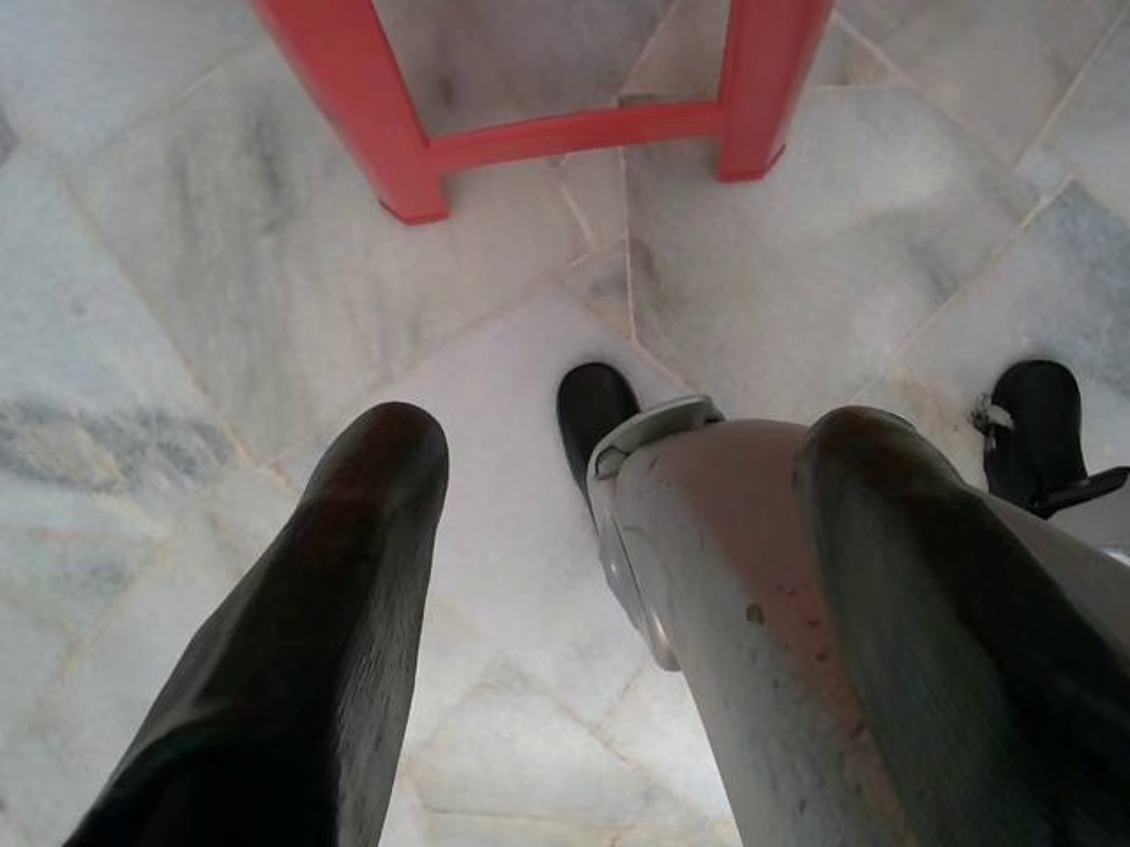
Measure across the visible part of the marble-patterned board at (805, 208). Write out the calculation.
Physical size ≈ 30.7 cm
Edge pixels: (660, 357), (915, 98)
Size in the image = √((915 - 660)² + (357 - 98)²) = 363 px
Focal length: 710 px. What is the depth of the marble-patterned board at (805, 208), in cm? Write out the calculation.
Depth = focal length × physical size / size in the image = 710 × 30.7 / 363 = 60.0 cm
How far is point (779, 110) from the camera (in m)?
0.479
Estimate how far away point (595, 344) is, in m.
0.618
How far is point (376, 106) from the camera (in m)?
0.404
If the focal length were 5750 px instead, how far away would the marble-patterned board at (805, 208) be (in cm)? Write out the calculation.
Depth = focal length × physical size / size in the image = 5750 × 30.7 / 363 = 486.3 cm
